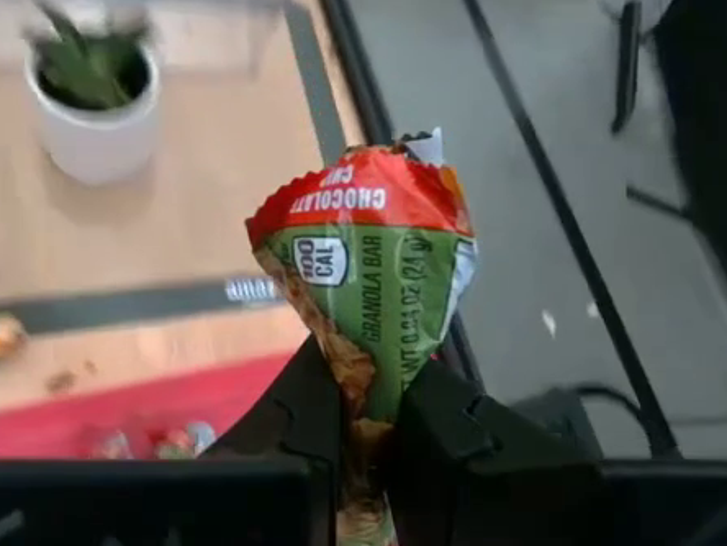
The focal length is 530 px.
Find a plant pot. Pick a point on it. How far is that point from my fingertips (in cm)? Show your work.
Where the fingertips would meet: at (353, 350), depth ≈ 10.9 cm
Plant pot: at (100, 141), depth ≈ 32.1 cm
Forward = object depth - fingertip depth = 32.1 - 10.9 = 21.2 cm
Right of the fingertips ≈ -13.3 cm
Down from the fingertips ≈ -9.0 cm
Distance = sqrt(forward^2 + right^2 + down^2) = sqrt(21.2^2 + (-13.3)^2 + (-9.0)^2) = 26.6 cm
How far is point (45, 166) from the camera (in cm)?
36.2
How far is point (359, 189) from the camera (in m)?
0.076
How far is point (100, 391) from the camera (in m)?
0.320
